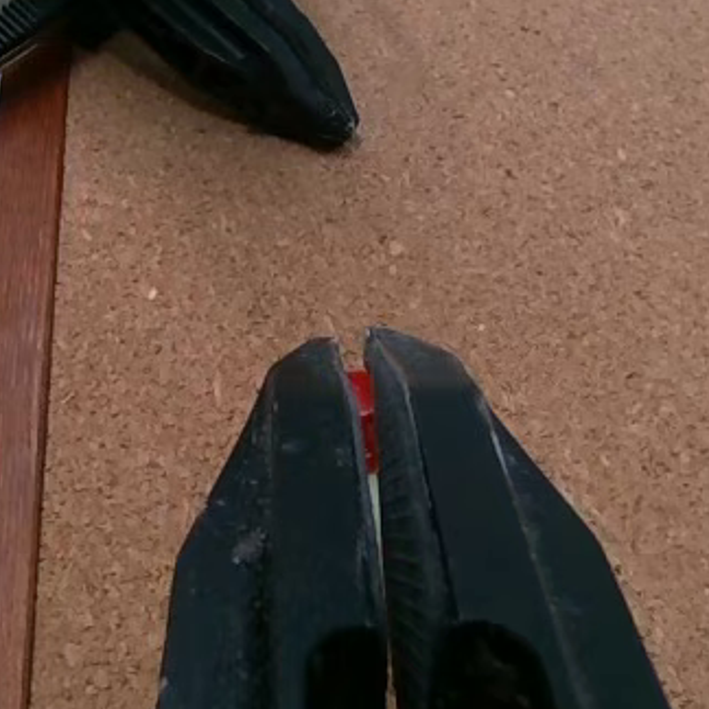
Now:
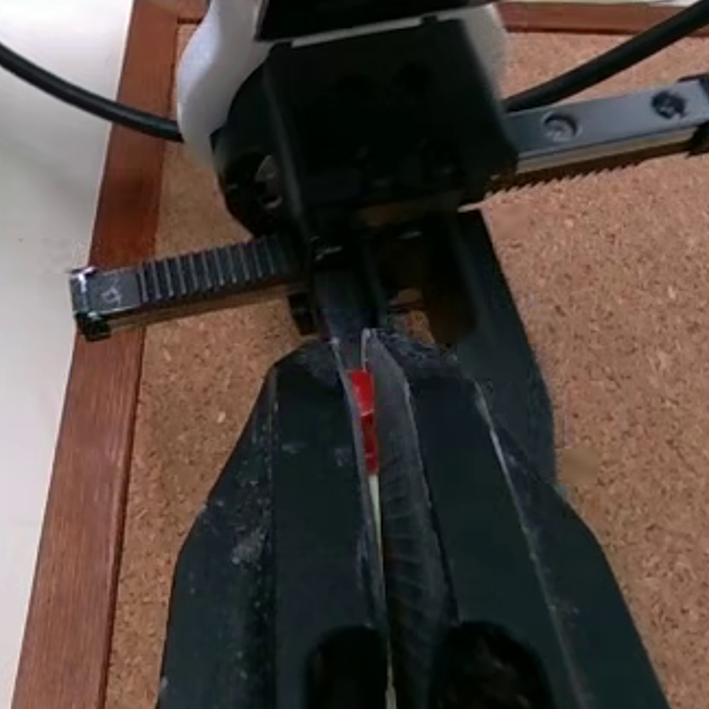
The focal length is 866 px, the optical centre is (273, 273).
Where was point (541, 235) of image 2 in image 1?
[483, 105]
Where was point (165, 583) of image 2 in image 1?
[99, 467]
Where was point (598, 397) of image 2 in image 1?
[563, 257]
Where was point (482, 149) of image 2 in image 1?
moved
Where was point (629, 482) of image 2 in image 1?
[601, 333]
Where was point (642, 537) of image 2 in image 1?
[621, 385]
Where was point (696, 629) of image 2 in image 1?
[689, 471]
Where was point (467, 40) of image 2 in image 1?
moved
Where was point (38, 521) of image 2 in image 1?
out of view
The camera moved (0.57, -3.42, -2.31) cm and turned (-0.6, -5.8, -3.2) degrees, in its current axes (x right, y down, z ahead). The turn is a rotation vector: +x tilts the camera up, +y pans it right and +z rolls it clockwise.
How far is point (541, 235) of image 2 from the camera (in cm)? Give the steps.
Same point in image 1: (483, 105)
Lens distortion: small
With the camera's turn undone = (483, 105) rotated by (0.6, 5.8, 3.2) degrees = (589, 105)
Disparity in y = 105 − 235 = -130 px
Pixels from centre = 105 − 273 = -168 px
Depth = (focal length × move down − pixels from centre × move ahead) ÷ disparity = (866 × (-3.42) − (-168) × (-2.31)) ÷ (-130) = (-2961.72 − 388.08) ÷ (-130) = -3349.8 ÷ (-130) = 25.8 cm
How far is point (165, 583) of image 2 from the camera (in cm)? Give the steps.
Same point in image 1: (99, 467)
Lens distortion: small
With the camera's turn undone = (99, 467) rotated by (0.6, 5.8, 3.2) degrees = (179, 447)
Disparity in y = 447 − 583 = -136 px
Pixels from centre = 447 − 273 = 174 px
Depth = (focal length × move down − pixels from centre × move ahead) ÷ disparity = (866 × (-3.42) − 174 × (-2.31)) ÷ (-136) = (-2961.72 − (-401.94)) ÷ (-136) = -2559.78 ÷ (-136) = 18.8 cm
